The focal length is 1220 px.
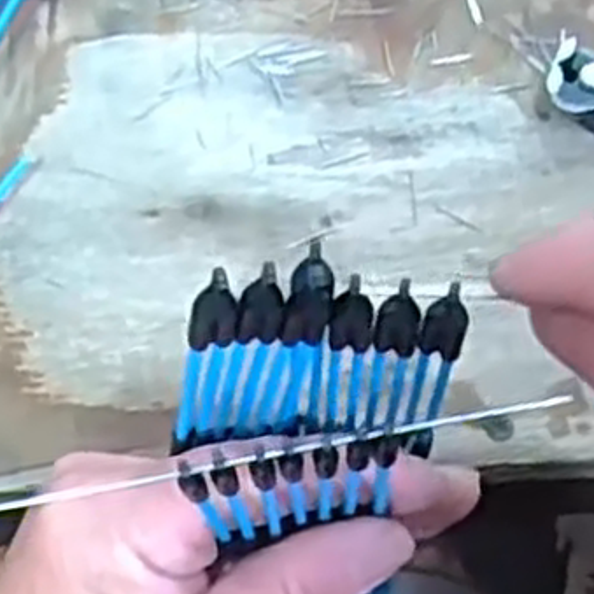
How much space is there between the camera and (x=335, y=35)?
0.421 meters

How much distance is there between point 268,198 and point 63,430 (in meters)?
0.100

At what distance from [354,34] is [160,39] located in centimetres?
6.6

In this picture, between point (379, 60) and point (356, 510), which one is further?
point (379, 60)

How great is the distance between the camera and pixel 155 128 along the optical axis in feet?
1.301

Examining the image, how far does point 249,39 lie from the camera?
41.8 cm

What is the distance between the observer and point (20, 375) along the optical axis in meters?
0.347

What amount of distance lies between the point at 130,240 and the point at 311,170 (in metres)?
0.063

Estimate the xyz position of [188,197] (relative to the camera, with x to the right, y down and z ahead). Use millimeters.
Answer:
(-34, -31, 385)

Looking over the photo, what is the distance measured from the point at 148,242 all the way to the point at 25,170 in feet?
0.153

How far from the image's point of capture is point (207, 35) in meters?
0.417

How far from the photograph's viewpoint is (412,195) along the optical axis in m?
0.393

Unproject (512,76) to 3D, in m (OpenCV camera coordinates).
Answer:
(0.073, -0.075, 0.419)

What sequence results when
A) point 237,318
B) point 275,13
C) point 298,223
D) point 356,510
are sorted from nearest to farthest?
point 237,318 < point 356,510 < point 298,223 < point 275,13

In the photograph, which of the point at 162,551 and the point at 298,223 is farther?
the point at 298,223

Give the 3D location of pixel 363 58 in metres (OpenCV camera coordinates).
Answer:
(0.022, -0.080, 0.416)

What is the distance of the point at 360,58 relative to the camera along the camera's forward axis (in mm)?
417

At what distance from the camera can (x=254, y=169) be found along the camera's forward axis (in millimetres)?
393

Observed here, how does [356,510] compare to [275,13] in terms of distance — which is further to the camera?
[275,13]

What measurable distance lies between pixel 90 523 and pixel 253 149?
19.1 centimetres

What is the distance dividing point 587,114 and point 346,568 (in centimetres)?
21.1

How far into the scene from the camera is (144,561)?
23.2 cm

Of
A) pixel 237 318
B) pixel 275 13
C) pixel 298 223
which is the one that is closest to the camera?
pixel 237 318
